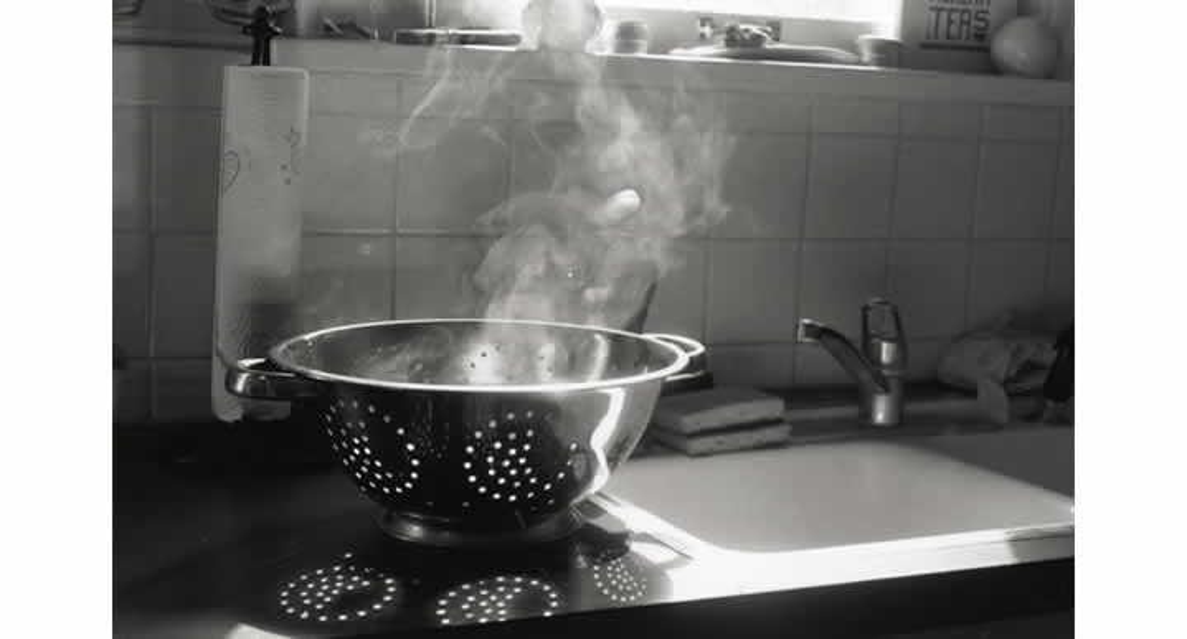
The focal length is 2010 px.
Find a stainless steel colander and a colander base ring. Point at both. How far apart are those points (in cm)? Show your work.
Stainless steel colander: pixel (471, 416), depth ≈ 124.8 cm
Colander base ring: pixel (476, 535), depth ≈ 131.2 cm
Gap in the image plane ≈ 8.1 cm
Depth gap = 131.2 - 124.8 = 6.4 cm
Total distance = √(gap in the image plane² + depth gap²) = √(8.1² + 6.4²) = 10.3 cm
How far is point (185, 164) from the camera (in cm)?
157.0
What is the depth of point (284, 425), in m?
1.50
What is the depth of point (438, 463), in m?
1.26
